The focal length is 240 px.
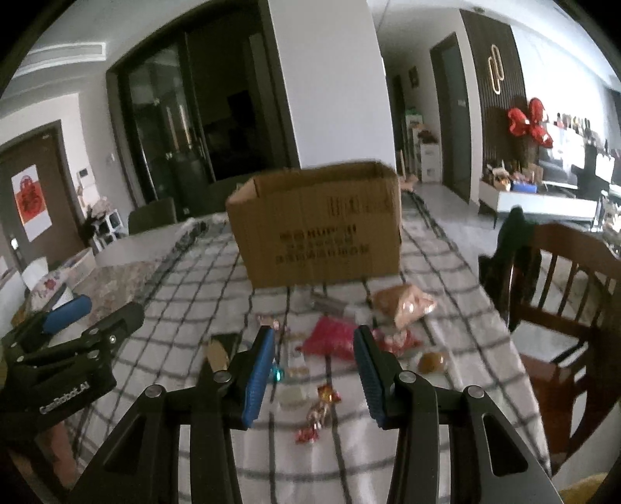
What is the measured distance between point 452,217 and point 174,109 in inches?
104.90

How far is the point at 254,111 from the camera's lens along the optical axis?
1.39m

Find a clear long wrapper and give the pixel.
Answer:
(330, 302)

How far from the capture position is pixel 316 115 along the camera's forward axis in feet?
3.96

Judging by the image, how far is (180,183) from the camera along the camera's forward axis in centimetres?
165.8

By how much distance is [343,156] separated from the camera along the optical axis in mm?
1333

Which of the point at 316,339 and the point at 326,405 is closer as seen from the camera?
the point at 326,405

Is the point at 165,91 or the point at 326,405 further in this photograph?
the point at 165,91

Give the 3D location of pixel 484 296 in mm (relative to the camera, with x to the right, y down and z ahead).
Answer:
(229, 40, 261)

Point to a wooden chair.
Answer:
[563, 286]

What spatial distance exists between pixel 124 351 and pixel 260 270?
279 millimetres

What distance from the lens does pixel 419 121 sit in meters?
3.19

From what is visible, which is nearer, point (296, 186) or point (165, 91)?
point (296, 186)

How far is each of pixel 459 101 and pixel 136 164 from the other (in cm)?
346.8

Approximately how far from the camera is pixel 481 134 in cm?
165.9

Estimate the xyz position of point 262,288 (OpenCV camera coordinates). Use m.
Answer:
(-0.082, 0.034, 0.377)

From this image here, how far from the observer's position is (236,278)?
418 mm

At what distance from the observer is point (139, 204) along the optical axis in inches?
65.67

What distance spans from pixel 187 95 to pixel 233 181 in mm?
1197
